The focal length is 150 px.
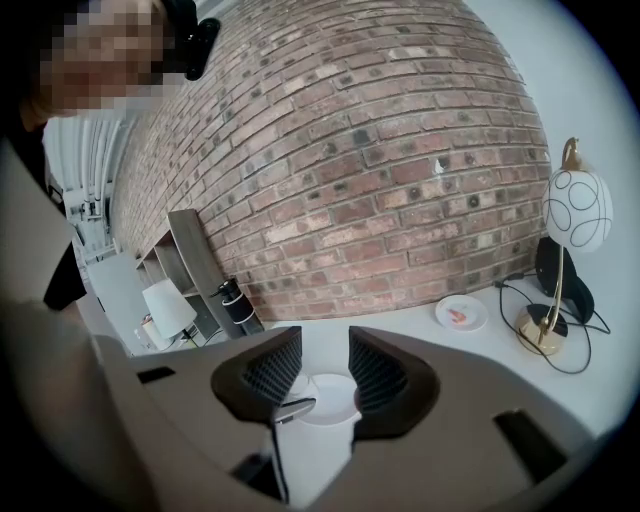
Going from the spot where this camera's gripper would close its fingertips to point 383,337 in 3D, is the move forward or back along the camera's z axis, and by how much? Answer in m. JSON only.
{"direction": "back", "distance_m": 0.030}

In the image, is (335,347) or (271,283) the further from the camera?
(271,283)

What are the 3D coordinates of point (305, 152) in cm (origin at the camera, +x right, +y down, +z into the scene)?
(-5.1, -27.9, 36.3)

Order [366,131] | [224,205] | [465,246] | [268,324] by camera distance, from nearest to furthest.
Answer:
[366,131] → [465,246] → [224,205] → [268,324]

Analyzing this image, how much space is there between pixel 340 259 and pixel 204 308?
2.373 feet

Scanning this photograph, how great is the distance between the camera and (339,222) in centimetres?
41.3

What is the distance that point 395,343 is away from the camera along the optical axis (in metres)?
0.068

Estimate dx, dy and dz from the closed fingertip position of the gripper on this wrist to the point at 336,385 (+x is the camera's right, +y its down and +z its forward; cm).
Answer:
(3.5, 25.0, 18.2)

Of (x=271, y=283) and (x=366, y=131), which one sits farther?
(x=271, y=283)

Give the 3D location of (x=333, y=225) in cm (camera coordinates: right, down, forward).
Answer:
(2.5, -8.4, 41.9)

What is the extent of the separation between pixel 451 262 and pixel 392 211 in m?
0.239

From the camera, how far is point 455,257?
14.29 inches

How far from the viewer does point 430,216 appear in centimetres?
34.8

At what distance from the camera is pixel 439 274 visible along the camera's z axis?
0.392m

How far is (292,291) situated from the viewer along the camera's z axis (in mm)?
537

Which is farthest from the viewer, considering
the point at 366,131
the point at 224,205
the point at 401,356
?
the point at 224,205

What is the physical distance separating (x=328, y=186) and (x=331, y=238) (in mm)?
145

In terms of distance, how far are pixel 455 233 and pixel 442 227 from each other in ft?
0.154

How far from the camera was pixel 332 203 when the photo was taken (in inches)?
15.73

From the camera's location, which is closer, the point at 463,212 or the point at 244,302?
the point at 463,212

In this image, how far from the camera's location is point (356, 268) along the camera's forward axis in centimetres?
44.8

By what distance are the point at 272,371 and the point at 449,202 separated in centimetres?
48.3

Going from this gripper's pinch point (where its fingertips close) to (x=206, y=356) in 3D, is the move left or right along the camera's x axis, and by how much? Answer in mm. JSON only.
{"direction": "left", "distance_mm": 43}

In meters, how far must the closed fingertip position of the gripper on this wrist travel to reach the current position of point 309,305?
0.457

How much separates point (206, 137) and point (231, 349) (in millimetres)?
722

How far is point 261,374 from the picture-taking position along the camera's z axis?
5.8 cm

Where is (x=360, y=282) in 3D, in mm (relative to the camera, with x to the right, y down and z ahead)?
(112, 85, 462)
